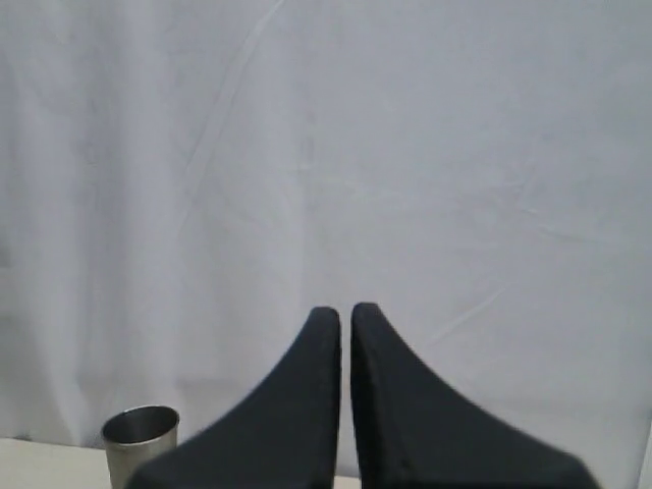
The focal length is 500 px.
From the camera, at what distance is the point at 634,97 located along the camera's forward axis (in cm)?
60.5

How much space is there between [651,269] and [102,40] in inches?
30.79

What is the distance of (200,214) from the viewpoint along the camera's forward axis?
71.7 cm

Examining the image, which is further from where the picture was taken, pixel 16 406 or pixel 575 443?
pixel 16 406

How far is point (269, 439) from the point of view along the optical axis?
62 millimetres

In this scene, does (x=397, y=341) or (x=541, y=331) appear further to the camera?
(x=541, y=331)

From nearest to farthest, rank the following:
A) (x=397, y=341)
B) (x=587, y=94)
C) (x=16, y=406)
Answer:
1. (x=397, y=341)
2. (x=587, y=94)
3. (x=16, y=406)

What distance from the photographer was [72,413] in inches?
31.42

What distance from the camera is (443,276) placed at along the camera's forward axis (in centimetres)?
67.4

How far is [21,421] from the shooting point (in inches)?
32.11

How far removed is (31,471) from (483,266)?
0.710 m

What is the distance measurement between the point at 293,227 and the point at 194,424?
13.44 inches

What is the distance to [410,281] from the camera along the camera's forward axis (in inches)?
26.86

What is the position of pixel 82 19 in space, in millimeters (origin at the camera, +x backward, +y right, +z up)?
(-704, -338, 284)

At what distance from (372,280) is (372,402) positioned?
0.617 m

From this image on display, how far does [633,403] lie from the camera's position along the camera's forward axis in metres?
0.653

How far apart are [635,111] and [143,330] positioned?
72.4 cm

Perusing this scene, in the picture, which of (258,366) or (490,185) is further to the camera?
(258,366)

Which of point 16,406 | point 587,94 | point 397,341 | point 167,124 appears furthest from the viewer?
point 16,406

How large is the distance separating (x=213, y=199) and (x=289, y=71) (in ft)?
0.673

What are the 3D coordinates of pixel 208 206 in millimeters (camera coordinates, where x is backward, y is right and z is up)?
(-714, -166, 26)

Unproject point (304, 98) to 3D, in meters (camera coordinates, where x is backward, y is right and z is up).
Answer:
(-0.671, -0.028, 0.169)

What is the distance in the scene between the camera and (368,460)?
0.296 feet
